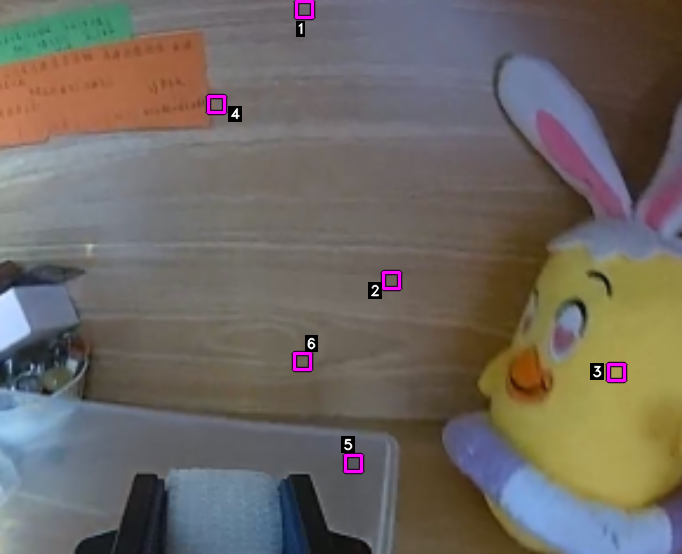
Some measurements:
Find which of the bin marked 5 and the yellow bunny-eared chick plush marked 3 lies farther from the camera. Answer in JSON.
{"answer": "bin"}

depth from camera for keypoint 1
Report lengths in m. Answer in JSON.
{"answer_m": 0.316}

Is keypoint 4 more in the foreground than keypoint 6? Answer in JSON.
{"answer": true}

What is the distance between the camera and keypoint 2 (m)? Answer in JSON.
{"answer_m": 0.374}

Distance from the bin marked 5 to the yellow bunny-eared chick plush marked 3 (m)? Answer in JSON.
{"answer_m": 0.137}

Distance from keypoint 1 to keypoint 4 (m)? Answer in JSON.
{"answer_m": 0.083}

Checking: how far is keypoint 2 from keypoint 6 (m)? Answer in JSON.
{"answer_m": 0.088}

